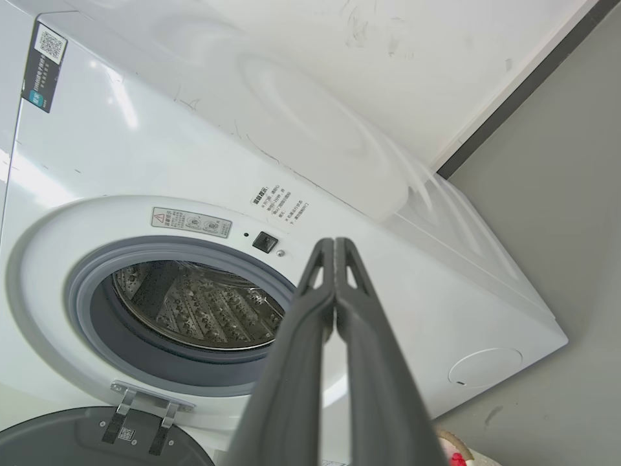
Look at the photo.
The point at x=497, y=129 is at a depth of 0.841 m.
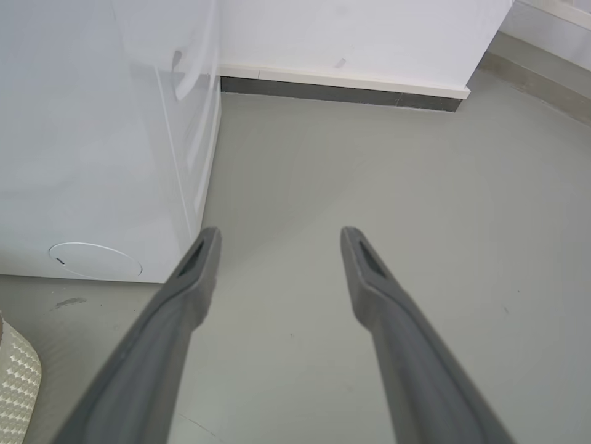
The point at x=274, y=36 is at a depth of 0.729 m.
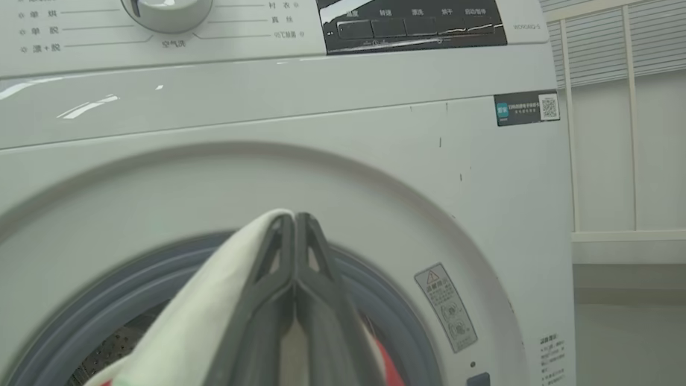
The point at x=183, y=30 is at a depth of 0.219 m.
